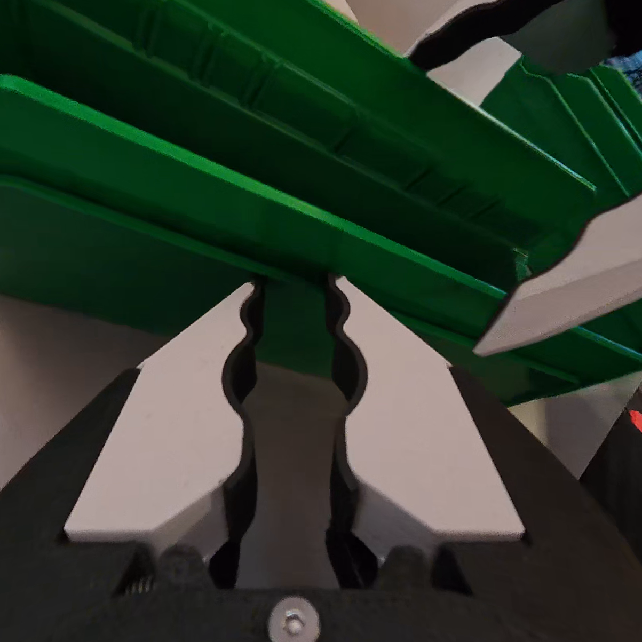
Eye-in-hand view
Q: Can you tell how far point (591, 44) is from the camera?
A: About 17.1cm
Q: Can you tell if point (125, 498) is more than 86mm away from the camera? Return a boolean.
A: False
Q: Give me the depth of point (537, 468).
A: About 7.4cm
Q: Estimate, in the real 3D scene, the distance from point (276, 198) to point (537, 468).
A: About 8.7cm
